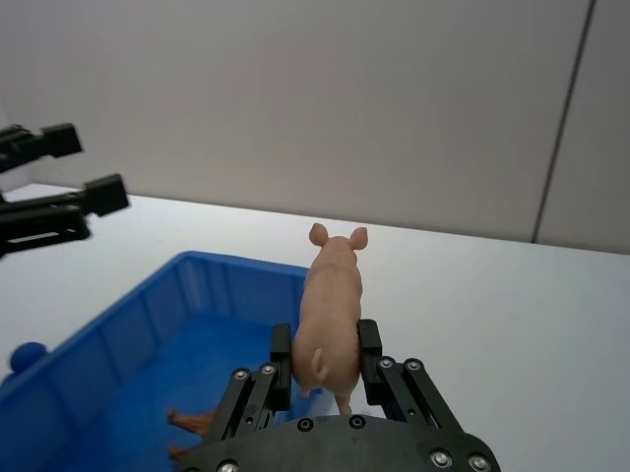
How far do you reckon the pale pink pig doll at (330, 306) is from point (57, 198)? 14.5 centimetres.
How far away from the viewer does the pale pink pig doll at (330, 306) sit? 16.0 centimetres.
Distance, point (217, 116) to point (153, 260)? 23.4 centimetres.
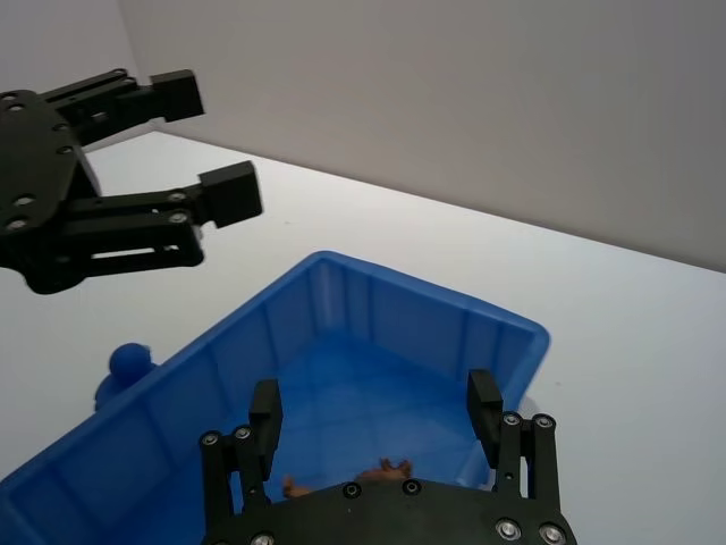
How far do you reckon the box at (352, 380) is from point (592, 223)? 31.4 centimetres.
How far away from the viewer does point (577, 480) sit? 26.2 centimetres.
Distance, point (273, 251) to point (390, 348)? 19.1 centimetres.
